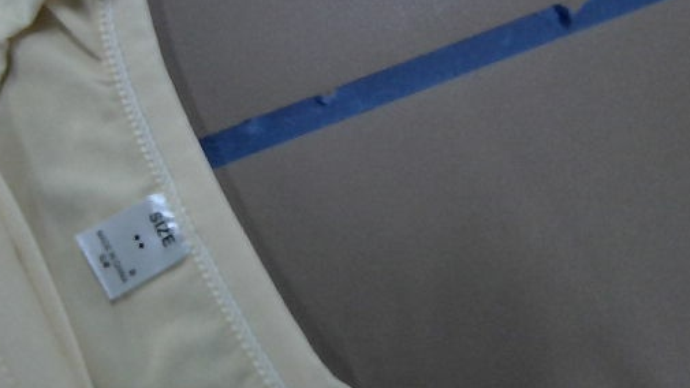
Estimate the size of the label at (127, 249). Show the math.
Actual size ≈ 2.7 cm
Edges: (91, 269), (176, 224)
Apparent size = √((176 − 91)² + (269 − 224)²) = 96 px
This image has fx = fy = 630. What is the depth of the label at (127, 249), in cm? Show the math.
Depth = focal length × actual size / apparent size = 630 × 2.7 / 96 = 17.7 cm
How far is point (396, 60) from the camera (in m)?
0.19
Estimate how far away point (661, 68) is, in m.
0.18
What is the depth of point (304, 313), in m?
0.17
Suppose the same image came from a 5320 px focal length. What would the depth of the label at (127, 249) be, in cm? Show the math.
Depth = focal length × actual size / apparent size = 5320 × 2.7 / 96 = 149.6 cm
